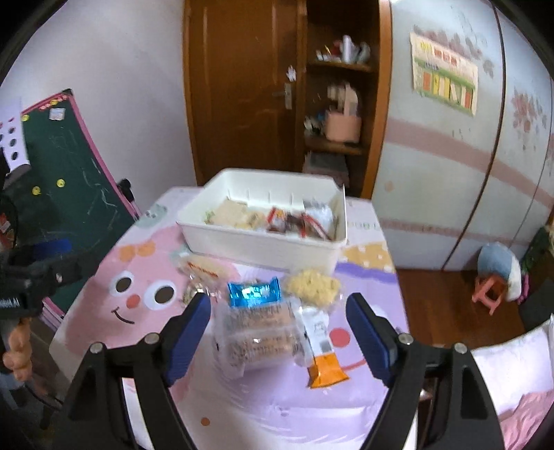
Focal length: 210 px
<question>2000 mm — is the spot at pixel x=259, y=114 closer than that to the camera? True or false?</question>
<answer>True.</answer>
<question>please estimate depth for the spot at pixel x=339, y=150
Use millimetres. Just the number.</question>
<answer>940</answer>
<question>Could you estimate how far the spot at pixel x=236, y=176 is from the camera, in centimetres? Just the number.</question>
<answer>55.4</answer>
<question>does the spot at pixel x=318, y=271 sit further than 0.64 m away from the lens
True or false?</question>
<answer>False.</answer>
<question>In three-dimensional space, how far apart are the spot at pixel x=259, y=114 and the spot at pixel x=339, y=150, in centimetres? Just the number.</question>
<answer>78.4</answer>
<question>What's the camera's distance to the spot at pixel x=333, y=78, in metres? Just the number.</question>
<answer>1.149</answer>
